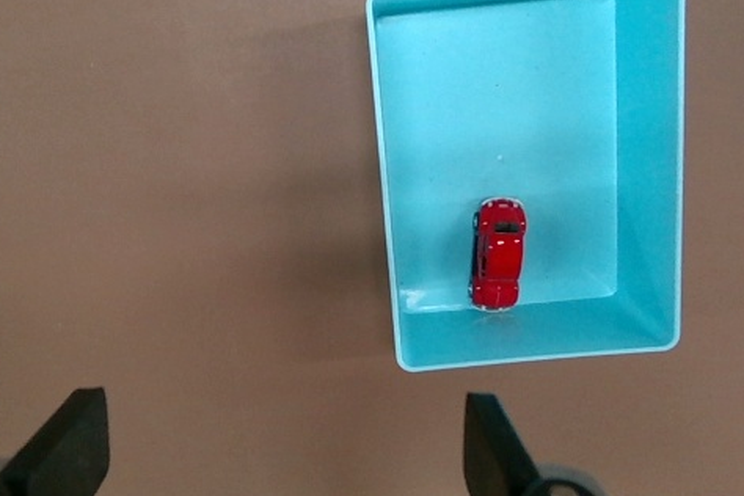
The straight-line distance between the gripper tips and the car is 44.1 cm.
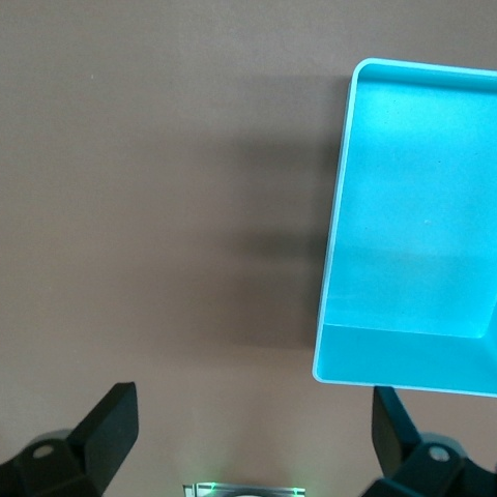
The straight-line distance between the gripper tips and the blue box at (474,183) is 38.9 cm.
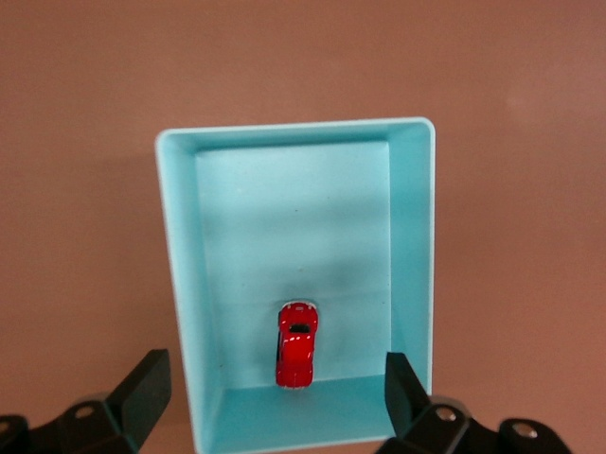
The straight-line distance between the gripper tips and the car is 25.9 cm.
